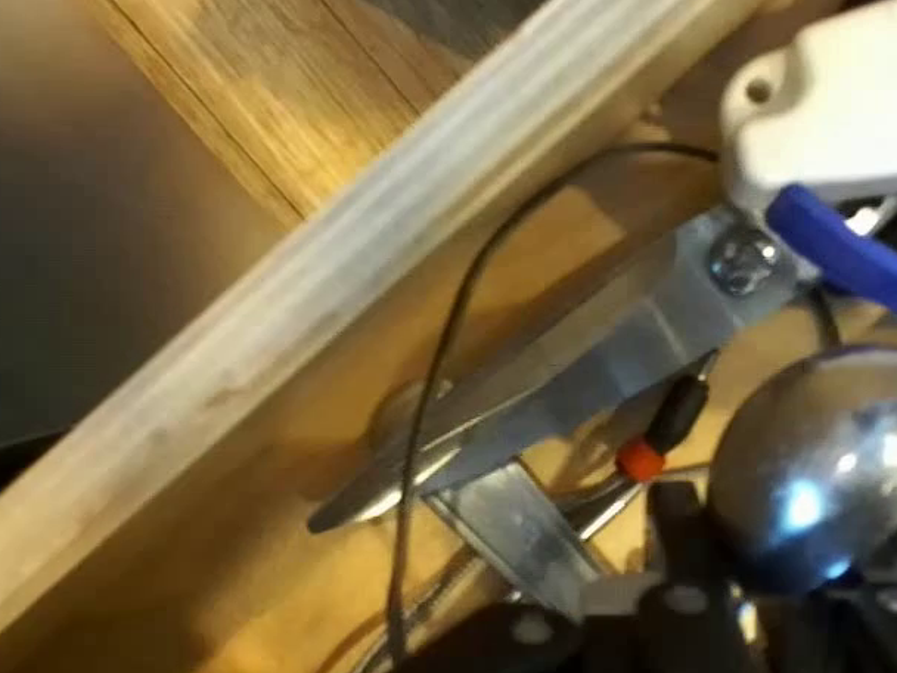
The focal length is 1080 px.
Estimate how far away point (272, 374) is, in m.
0.128
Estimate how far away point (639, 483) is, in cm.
21.1
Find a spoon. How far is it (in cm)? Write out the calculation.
Position in the image: (846, 434)
Endpoints: (758, 389), (896, 527)
Size in pixels = √((896 - 758)² + (527 - 389)²) = 195 px
Physical size ≈ 2.5 cm
Distance = focal length × physical size / size in pixels = 1080 × 2.5 / 195 = 13.8 cm
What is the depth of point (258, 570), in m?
0.217
